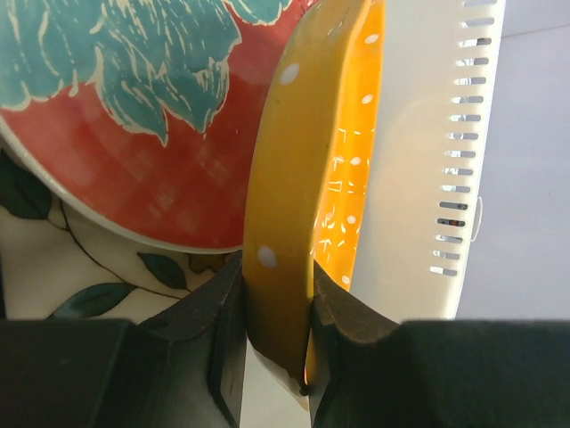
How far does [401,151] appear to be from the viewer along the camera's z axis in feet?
0.831

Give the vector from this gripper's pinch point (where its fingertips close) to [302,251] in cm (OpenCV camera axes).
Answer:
(0.8, -0.9, -5.6)

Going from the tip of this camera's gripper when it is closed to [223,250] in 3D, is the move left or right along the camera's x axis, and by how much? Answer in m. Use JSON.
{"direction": "left", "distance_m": 0.026}

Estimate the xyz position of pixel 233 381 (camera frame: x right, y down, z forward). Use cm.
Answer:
(-1.2, 4.4, 9.3)

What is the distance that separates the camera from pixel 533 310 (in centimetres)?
68.0

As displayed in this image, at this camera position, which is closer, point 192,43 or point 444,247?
point 192,43

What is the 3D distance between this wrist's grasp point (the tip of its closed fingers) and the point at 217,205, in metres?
0.053

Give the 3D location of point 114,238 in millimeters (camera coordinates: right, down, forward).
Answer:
(-75, 10, 160)

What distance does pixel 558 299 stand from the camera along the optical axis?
653 millimetres

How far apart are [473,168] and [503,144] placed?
575 mm

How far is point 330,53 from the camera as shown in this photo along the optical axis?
0.304 ft

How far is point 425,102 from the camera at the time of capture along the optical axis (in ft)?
0.792

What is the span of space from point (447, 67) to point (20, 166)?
24.7 cm

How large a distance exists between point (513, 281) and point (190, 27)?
2.529ft

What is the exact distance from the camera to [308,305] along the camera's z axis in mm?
99

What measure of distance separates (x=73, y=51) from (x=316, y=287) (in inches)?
5.15

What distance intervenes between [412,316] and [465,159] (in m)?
0.116

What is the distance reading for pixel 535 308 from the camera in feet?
2.223

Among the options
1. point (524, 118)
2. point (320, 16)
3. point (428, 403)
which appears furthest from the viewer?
point (524, 118)

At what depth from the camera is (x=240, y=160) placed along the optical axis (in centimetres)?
20.4

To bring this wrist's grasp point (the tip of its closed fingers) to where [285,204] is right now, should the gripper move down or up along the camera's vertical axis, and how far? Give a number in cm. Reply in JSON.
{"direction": "up", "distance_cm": 2.1}

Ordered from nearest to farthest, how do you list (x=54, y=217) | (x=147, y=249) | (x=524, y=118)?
(x=54, y=217) → (x=147, y=249) → (x=524, y=118)

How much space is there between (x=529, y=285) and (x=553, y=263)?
0.061m

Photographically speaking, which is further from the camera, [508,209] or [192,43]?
[508,209]

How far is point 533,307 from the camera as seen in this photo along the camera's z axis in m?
0.681

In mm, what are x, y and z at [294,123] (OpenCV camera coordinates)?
(4, -25, 94)

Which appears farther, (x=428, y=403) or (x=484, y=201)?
(x=484, y=201)
